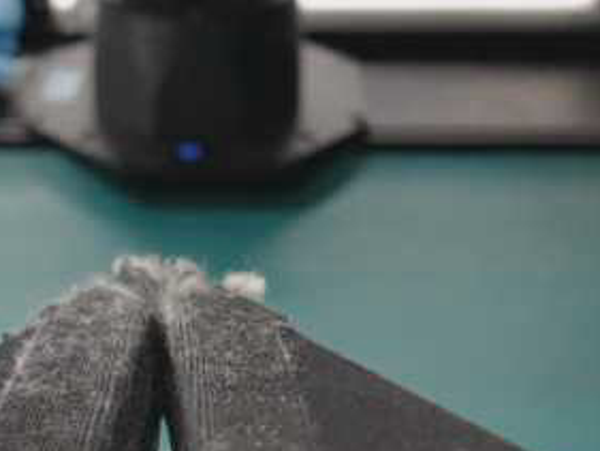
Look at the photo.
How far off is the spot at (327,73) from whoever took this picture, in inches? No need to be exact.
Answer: Around 35 inches.
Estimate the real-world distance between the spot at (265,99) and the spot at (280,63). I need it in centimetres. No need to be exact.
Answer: Around 2 centimetres.
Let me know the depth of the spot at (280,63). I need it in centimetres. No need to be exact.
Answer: Around 79 centimetres.
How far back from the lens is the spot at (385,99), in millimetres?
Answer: Around 899 millimetres.
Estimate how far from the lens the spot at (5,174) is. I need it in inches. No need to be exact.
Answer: Around 31 inches.
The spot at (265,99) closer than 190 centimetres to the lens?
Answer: Yes.
